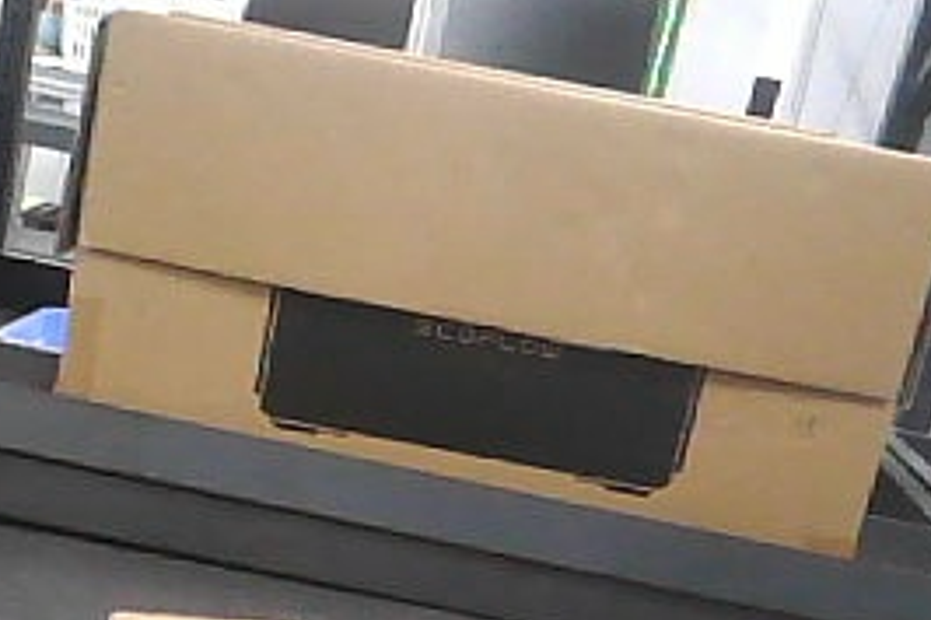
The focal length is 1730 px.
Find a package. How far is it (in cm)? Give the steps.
Pixel: (610, 299)
Edge pixels: (83, 195), (903, 359)
Apparent size = sqrt((903 - 83)^2 + (359 - 195)^2) = 836 px
Actual size: about 44.9 cm
Depth = focal length * actual size / apparent size = 1730 * 44.9 / 836 = 92.9 cm
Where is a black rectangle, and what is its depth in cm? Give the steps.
Pixel: (463, 387)
Edge pixels: (265, 352), (688, 433)
Apparent size = sqrt((688 - 265)^2 + (433 - 352)^2) = 431 px
Actual size: about 23.7 cm
Depth = focal length * actual size / apparent size = 1730 * 23.7 / 431 = 95.1 cm
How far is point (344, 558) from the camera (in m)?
0.957
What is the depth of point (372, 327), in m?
0.945
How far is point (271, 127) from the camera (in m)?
0.912
